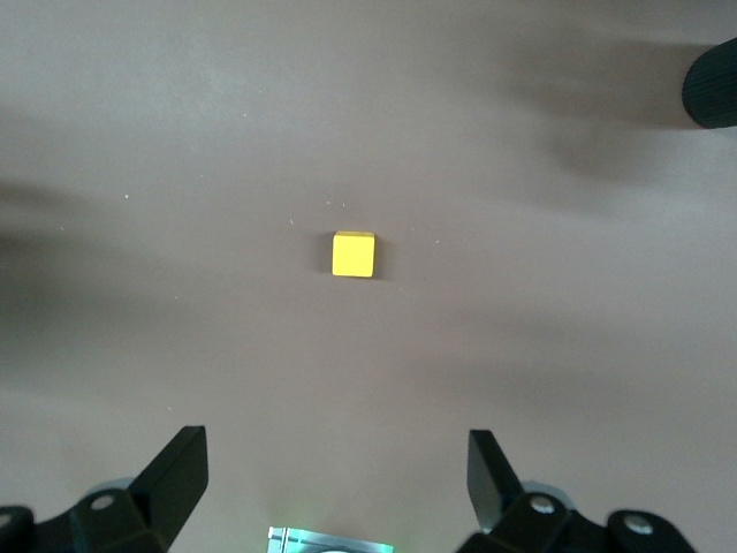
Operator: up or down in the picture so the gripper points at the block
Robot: up
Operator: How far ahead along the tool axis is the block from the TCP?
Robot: approximately 38.6 centimetres
